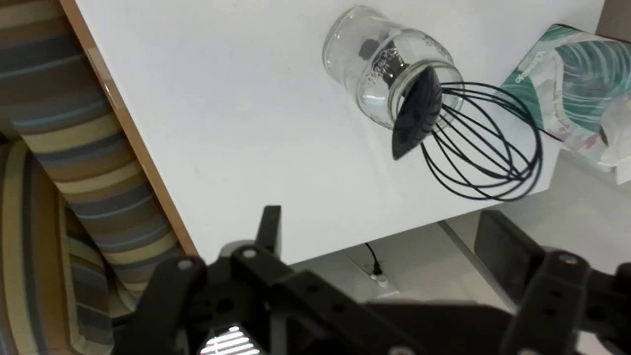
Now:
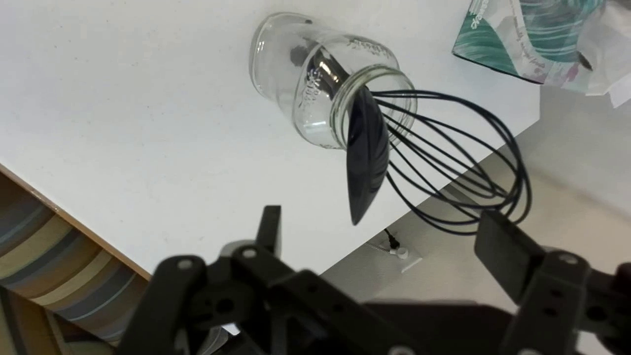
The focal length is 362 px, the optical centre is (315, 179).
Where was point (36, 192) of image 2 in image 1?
[113, 83]
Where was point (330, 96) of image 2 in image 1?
[393, 76]
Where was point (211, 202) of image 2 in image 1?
[245, 150]
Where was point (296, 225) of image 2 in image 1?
[306, 201]
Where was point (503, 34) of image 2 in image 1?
[541, 93]
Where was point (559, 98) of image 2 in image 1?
[570, 186]
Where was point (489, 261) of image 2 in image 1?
on the gripper
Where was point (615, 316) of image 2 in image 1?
on the gripper
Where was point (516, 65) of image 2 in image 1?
[545, 121]
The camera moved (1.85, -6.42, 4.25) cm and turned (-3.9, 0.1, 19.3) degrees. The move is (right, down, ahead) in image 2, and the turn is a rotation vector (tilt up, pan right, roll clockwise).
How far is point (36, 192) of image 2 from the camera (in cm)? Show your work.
In image 1: (113, 83)
Lens distortion: small
With the camera's turn undone = (113, 83) rotated by (3.9, -0.1, -19.3) degrees = (85, 131)
Disparity in y = 131 - 192 = -61 px
Pixels from centre = 131 - 179 = -48 px
Depth = (focal length * move down - pixels from centre * move ahead) / disparity = (362 * (-6.42) - (-48) * 4.25) / (-61) = (-2324.04 - (-204)) / (-61) = -2120.04 / (-61) = 34.8 cm
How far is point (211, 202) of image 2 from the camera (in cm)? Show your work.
In image 1: (245, 150)
Lens distortion: small
With the camera's turn undone = (245, 150) rotated by (3.9, -0.1, -19.3) degrees = (234, 151)
Disparity in y = 151 - 202 = -51 px
Pixels from centre = 151 - 179 = -28 px
Depth = (focal length * move down - pixels from centre * move ahead) / disparity = (362 * (-6.42) - (-28) * 4.25) / (-51) = (-2324.04 - (-119)) / (-51) = -2205.04 / (-51) = 43.2 cm
